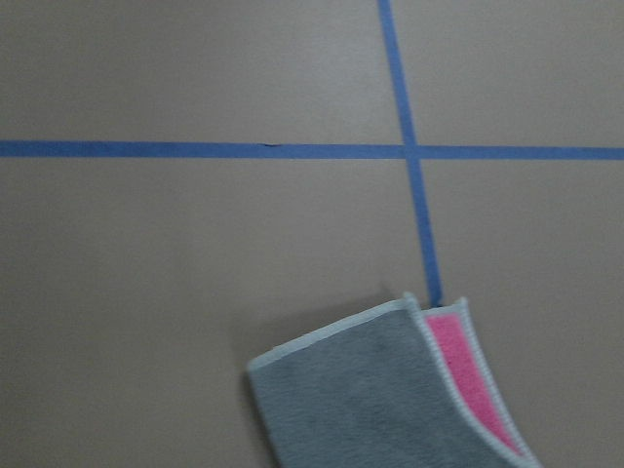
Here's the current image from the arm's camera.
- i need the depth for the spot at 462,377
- 10.9 in.
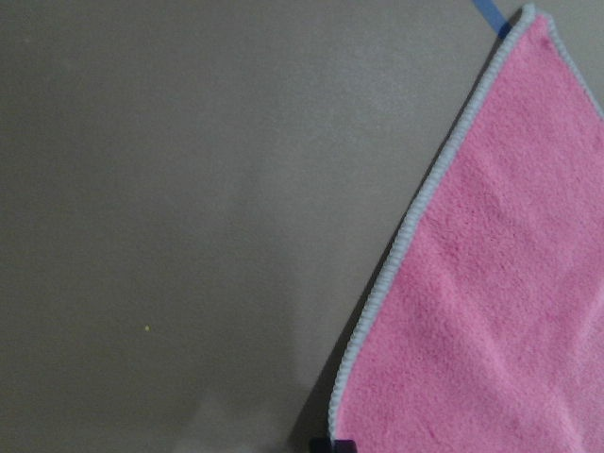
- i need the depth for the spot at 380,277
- 7.0 in.
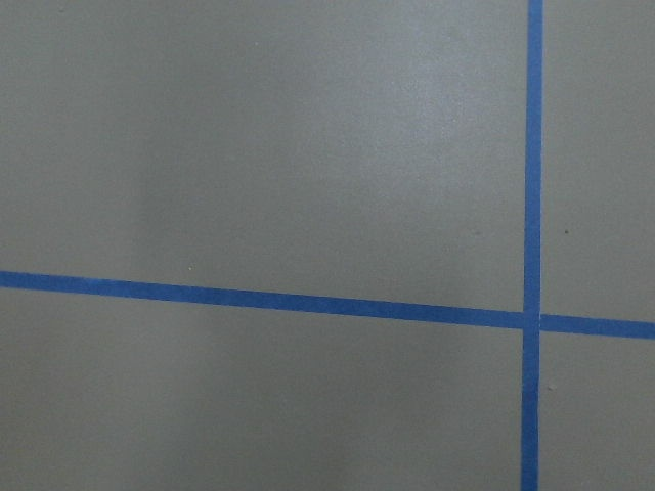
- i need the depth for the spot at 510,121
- 12.1 in.
